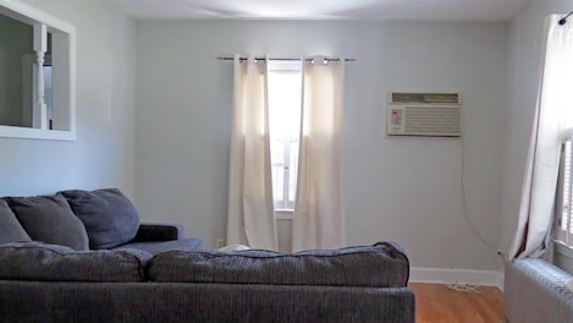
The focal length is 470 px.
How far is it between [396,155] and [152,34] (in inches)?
102

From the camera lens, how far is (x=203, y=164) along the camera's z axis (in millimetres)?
4580

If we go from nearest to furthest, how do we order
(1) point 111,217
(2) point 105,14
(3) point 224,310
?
(3) point 224,310 < (1) point 111,217 < (2) point 105,14

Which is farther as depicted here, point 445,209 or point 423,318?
point 445,209

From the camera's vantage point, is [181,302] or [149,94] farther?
[149,94]

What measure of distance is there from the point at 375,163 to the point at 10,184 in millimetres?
2886

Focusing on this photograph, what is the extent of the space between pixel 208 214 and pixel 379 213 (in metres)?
1.63

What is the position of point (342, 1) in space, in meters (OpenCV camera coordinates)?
(0.46, -1.28, 3.85)

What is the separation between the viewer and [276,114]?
4.48 meters

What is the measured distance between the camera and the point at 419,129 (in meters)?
4.31

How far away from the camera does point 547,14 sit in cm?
330

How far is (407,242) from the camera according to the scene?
4.37 meters

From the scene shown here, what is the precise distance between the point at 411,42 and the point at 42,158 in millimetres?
3181

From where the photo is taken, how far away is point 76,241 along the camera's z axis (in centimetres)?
284

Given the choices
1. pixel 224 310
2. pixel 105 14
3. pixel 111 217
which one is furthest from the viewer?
pixel 105 14

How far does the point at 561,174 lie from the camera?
115 inches

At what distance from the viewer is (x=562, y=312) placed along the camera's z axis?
2167 mm

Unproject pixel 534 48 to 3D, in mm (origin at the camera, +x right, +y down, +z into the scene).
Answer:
(1898, -864, 3568)

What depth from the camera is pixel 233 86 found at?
14.5 ft

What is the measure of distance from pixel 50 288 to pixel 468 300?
3.33m

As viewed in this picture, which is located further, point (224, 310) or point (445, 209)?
point (445, 209)

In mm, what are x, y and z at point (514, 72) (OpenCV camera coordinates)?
(1962, -760, 4003)

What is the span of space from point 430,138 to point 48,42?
3332mm
